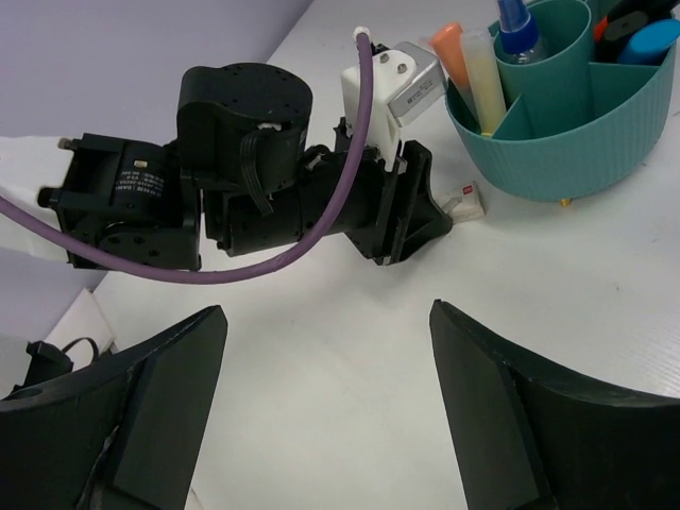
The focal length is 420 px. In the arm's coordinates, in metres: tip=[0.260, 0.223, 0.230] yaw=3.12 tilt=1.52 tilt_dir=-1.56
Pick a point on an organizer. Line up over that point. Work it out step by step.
Organizer: pixel (598, 138)
Going straight down, the gripper lands at: (488, 435)
Gap right in the picture ≈ 0.126 m
Gap up in the picture ≈ 0.144 m
Picture right, in the arm's axes = (cos(yaw), sin(yaw)) = (cos(3.12), sin(3.12)) = (-1.000, 0.022)
Picture up, in the arm's axes = (-sin(yaw), cos(yaw)) = (-0.022, -1.000)
Move = gap right × picture right + gap up × picture up = 0.126 × (-1.000, 0.022) + 0.144 × (-0.022, -1.000) = (-0.129, -0.141) m
Goal = tip + move = (0.260, 0.223) + (-0.129, -0.141) = (0.131, 0.082) m
Length of the move = √((-0.129)² + (-0.141)²) = 0.191 m
Lined up already (within 0.02 m)? 0.191 ≥ 0.02, so no
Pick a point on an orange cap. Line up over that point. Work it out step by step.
Orange cap: pixel (444, 43)
Going straight down, the gripper lands at: (488, 435)
Gap right in the picture ≈ 0.059 m (measured parallel to the ground, though from here the point appears left of the landing spot)
Gap up in the picture ≈ 0.230 m
Picture right, in the arm's axes = (cos(yaw), sin(yaw)) = (cos(3.12), sin(3.12)) = (-1.000, 0.022)
Picture up, in the arm's axes = (-sin(yaw), cos(yaw)) = (-0.022, -1.000)
Move = gap right × picture right + gap up × picture up = 0.059 × (-1.000, 0.022) + 0.230 × (-0.022, -1.000) = (-0.064, -0.229) m
Goal = tip + move = (0.260, 0.223) + (-0.064, -0.229) = (0.196, -0.006) m
Length of the move = √((-0.064)² + (-0.229)²) = 0.238 m
Lined up already (within 0.02 m)? 0.238 ≥ 0.02, so no
